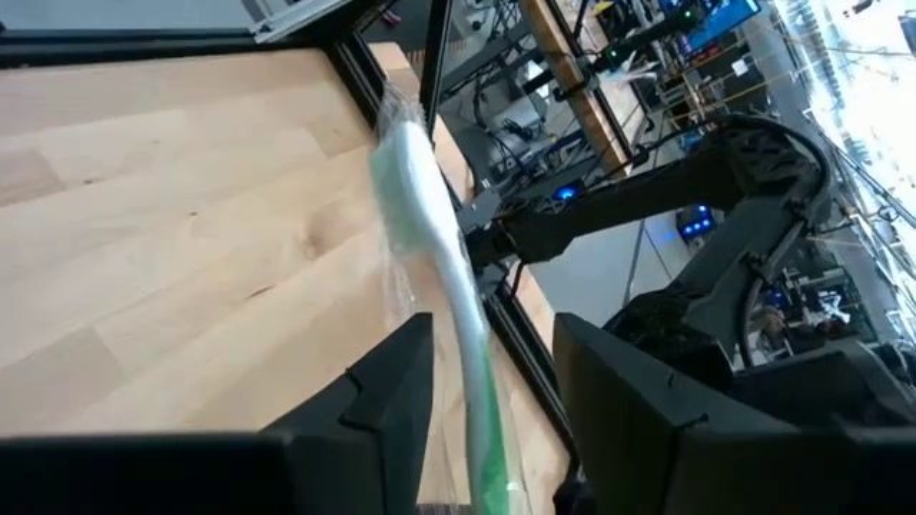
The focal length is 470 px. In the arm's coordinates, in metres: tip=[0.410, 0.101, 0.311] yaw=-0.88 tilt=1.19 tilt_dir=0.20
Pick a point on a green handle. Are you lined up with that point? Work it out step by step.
Green handle: at (484, 415)
Spot straight below the gripper: (77, 478)
Error right in the image ~ 0.005 m
Error up in the image ~ -0.016 m (as if seen from straight overhead; perspective puts the point's pixel above the landing spot)
Image right, in the arm's axes = (cos(yaw), sin(yaw)) = (cos(-0.88), sin(-0.88)) = (0.637, -0.771)
Image up, in the arm's axes = (-sin(yaw), cos(yaw)) = (0.771, 0.637)
Move = error right * image right + error up * image up = 0.005 * (0.637, -0.771) + (-0.016) * (0.771, 0.637) = (-0.009, -0.014) m
Goal = tip + move = (0.410, 0.101) + (-0.009, -0.014) = (0.401, 0.087) m
Length of the move = sqrt((-0.009)**2 + (-0.014)**2) = 0.017 m
Lined up (within 0.02 m)? 0.017 < 0.02, so yes
